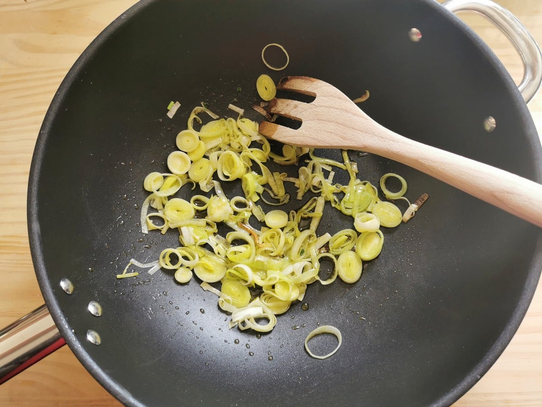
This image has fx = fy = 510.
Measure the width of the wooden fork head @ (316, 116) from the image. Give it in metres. 0.042 m
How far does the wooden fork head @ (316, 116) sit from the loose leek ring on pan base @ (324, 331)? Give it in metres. 0.139 m
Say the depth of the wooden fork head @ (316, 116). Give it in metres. 0.318 m
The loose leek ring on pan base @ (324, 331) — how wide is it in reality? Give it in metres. 0.025 m
